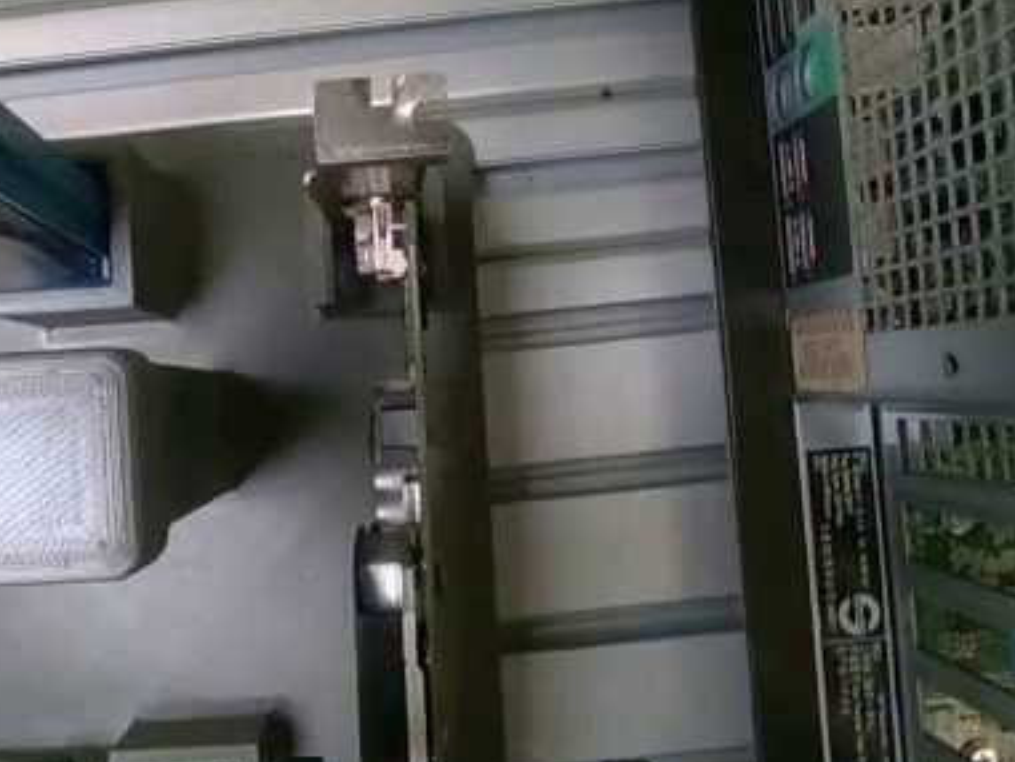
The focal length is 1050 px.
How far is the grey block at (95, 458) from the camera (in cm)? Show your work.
Real size ≈ 2.8 cm
Opposite edges: (92, 351), (99, 580)
Size in the image = √((99 - 92)² + (580 - 351)²) = 229 px
Distance = focal length × real size / size in the image = 1050 × 2.8 / 229 = 12.8 cm
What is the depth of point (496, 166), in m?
0.269
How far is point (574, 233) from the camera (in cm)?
26.8
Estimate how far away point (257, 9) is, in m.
0.271
